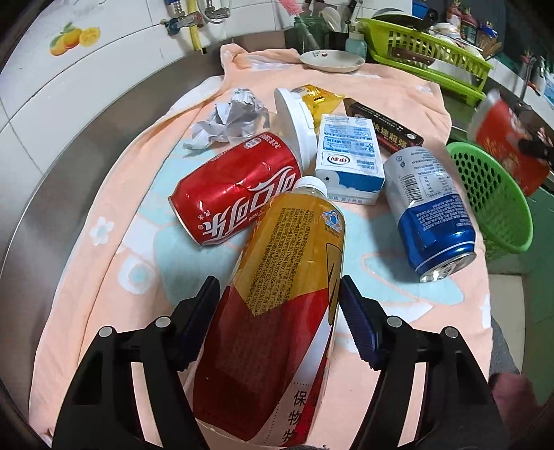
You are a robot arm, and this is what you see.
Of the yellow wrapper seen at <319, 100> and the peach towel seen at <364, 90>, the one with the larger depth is the peach towel.
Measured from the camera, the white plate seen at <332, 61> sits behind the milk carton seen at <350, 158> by 29.2 centimeters.
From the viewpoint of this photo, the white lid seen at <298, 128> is 16.8 centimeters away.
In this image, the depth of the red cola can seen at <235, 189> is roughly 15.7 centimeters.
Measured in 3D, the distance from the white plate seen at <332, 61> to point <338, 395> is 71.7 centimeters.
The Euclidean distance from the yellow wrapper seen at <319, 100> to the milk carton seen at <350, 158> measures 9.3 centimeters.
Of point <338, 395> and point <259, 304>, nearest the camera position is point <259, 304>.
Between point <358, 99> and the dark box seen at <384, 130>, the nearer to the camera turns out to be the dark box seen at <384, 130>.
